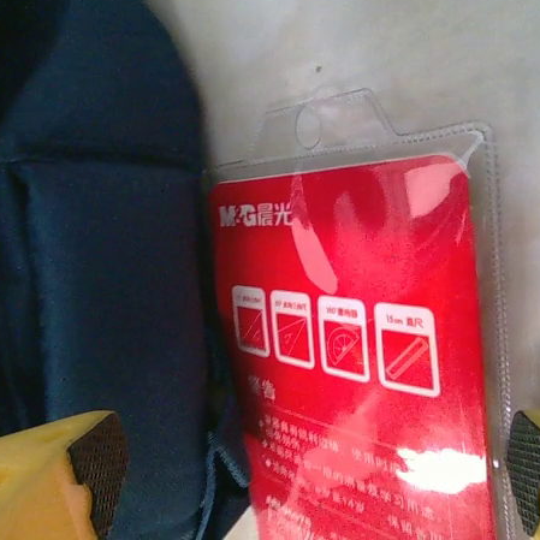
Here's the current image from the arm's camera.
(1) What direction, left or right, puts the gripper in line with the packet seen at <362, 360>?
Solution: Right.
(2) Camera distance of the bag seen at <73, 263>? Spell it out.
Solution: Ten centimetres.
(3) Could you tell me the side and height adjustment to line the gripper up with the bag seen at <73, 263>? Spell it out.
Solution: Five centimetres left, three centimetres up.
